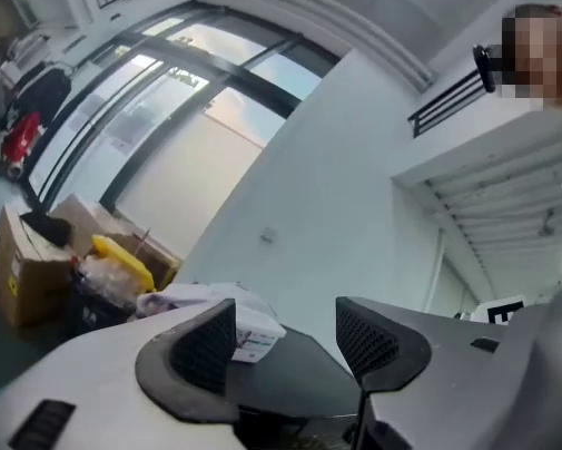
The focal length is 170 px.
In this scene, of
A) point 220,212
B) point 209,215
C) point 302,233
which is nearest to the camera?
point 220,212

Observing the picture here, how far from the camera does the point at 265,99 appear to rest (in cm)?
167.6

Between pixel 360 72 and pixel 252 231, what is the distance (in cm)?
268.1

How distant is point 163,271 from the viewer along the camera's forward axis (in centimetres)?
123.3

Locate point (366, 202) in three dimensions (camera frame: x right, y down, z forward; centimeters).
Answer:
(76.6, -19.8, 139.9)

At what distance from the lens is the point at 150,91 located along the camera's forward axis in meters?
1.300

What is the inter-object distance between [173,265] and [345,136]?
76.27 inches

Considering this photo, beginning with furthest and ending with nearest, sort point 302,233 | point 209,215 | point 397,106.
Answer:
point 397,106 > point 209,215 > point 302,233

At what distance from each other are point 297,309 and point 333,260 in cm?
44.7

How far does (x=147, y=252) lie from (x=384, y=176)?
230.9 centimetres

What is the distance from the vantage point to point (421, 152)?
126.8 cm

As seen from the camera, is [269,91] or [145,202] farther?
[269,91]

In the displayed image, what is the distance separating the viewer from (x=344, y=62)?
5.628 ft

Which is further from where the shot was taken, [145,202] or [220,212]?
[145,202]

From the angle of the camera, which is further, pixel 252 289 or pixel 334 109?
pixel 334 109

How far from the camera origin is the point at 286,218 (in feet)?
3.901

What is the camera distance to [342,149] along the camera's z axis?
1401mm

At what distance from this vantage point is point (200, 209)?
135.6cm

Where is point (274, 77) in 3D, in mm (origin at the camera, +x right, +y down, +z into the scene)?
(-93, -1962, 1780)

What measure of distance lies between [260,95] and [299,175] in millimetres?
1264

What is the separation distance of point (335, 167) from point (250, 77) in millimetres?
1525

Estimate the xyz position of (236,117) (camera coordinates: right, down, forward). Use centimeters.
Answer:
(-48.0, -114.4, 156.8)

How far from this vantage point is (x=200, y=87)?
147.7cm
